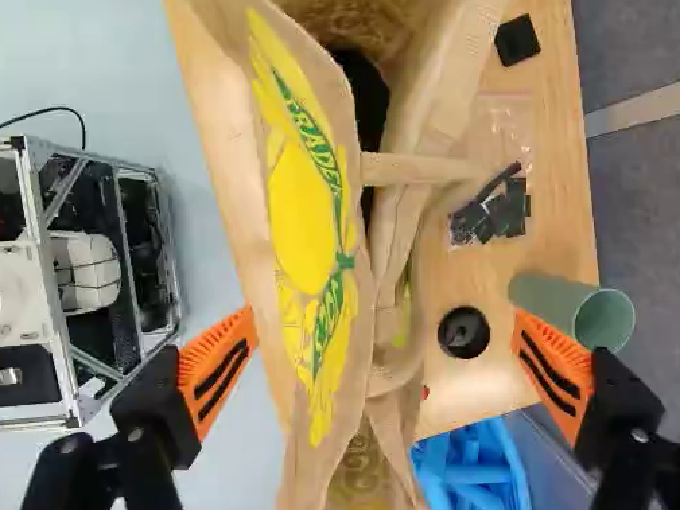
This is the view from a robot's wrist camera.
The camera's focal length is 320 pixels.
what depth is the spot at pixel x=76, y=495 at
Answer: 10.2 cm
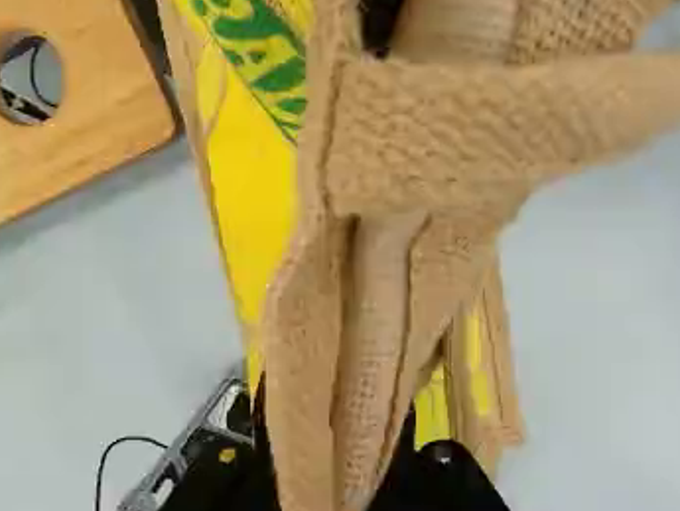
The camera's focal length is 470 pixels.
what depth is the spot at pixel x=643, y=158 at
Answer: 103.1 cm
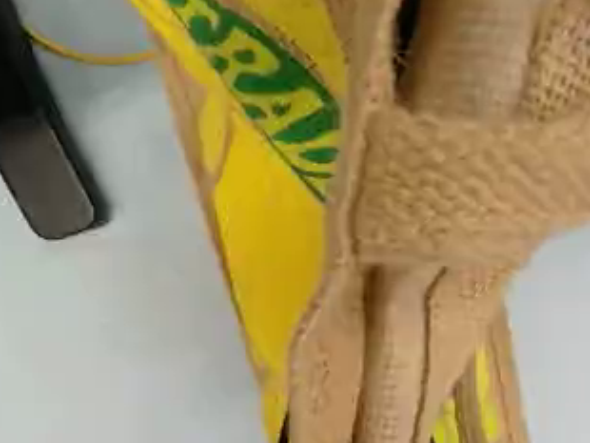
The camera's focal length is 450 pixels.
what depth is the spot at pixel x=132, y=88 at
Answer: 50.1 cm
